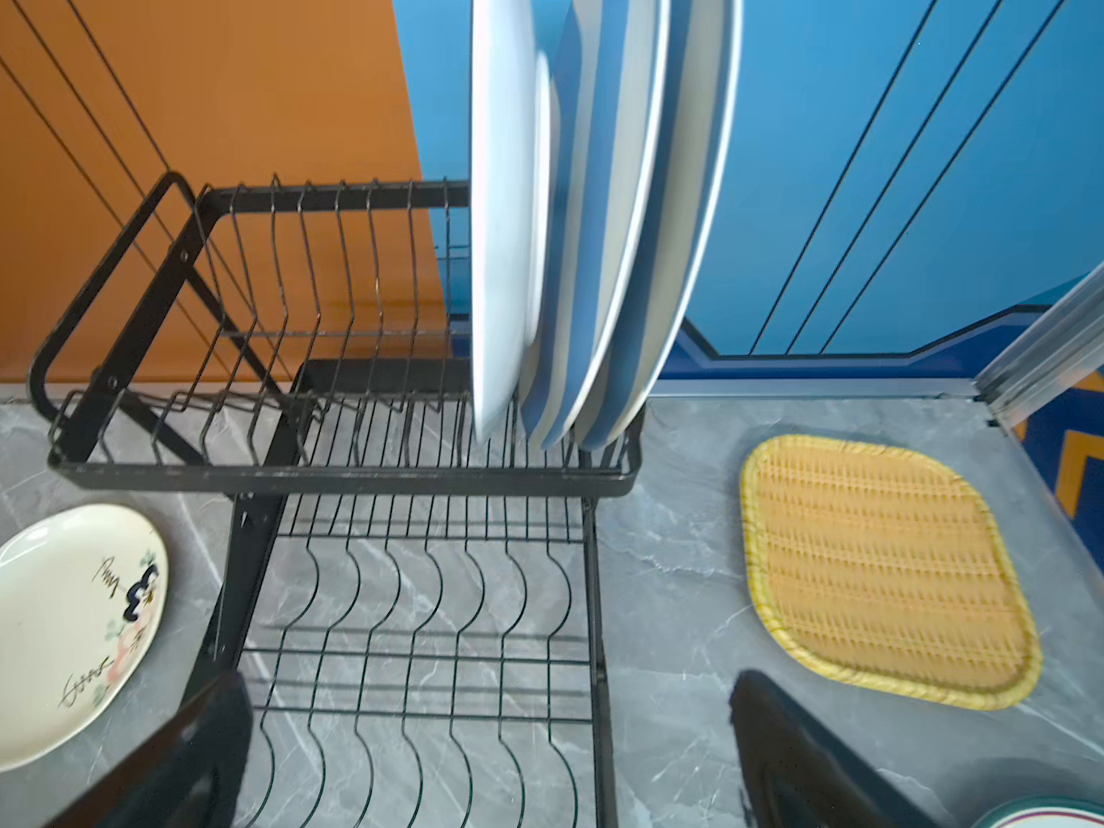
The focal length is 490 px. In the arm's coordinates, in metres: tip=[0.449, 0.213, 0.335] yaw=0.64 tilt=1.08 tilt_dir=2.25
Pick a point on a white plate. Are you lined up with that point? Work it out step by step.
White plate: at (504, 224)
Where the gripper would land if it went straight down: (528, 769)
Error right in the picture: about 0.003 m
Error up in the picture: about 0.115 m
Picture right, in the arm's axes = (cos(yaw), sin(yaw)) = (cos(0.64), sin(0.64)) = (0.802, 0.597)
Picture up, in the arm's axes = (-sin(yaw), cos(yaw)) = (-0.597, 0.802)
Move = error right * picture right + error up * picture up = 0.003 * (0.802, 0.597) + 0.115 * (-0.597, 0.802) = (-0.066, 0.094) m
New position = tip + move = (0.449, 0.213) + (-0.066, 0.094) = (0.383, 0.307) m
Distance to move = sqrt((-0.066)^2 + 0.094^2) = 0.115 m
Lined up (within 0.02 m)? 0.115 >= 0.02, so no
